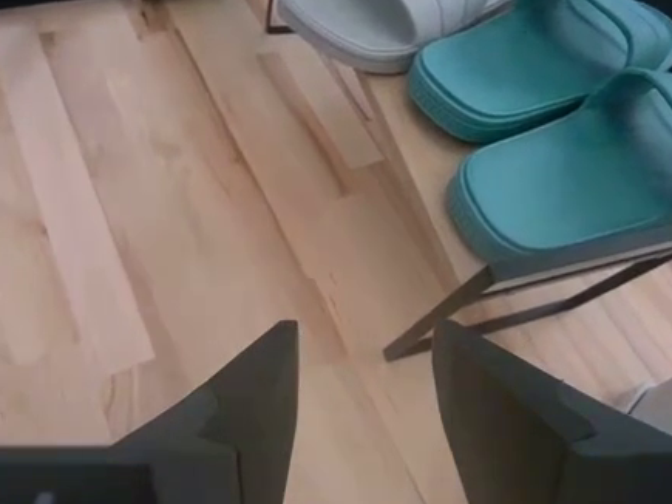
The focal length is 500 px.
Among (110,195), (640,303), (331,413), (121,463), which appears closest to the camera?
(121,463)

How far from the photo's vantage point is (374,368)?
410 millimetres

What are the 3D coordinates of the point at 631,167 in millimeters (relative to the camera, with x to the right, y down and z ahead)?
(183, -52, 309)

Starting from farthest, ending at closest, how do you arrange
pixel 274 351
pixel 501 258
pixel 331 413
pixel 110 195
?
pixel 110 195 → pixel 331 413 → pixel 501 258 → pixel 274 351

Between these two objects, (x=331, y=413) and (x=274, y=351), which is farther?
(x=331, y=413)

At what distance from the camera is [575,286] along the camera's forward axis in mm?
485

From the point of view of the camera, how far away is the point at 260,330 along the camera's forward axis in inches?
16.01

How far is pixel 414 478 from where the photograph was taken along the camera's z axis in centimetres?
37.7

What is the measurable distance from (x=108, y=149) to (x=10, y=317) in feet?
0.572

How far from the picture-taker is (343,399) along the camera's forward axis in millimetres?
394

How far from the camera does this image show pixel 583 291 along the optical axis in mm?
479

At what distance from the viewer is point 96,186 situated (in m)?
0.438

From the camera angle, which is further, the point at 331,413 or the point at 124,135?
the point at 124,135

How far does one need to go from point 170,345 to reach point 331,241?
0.547 ft

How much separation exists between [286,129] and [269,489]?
469 mm

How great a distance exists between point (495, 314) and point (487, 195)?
20.3 centimetres

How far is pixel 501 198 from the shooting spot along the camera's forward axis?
28.6cm

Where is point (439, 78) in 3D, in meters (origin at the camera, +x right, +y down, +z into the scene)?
(0.065, -0.109, 0.312)

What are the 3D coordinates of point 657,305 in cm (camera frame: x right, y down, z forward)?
(32.2, 5.3, 50.0)

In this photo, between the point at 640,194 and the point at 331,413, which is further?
the point at 331,413

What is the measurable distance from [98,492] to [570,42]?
40.2 cm

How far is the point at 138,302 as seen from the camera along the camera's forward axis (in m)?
0.397

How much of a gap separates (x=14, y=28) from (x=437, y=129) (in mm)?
461
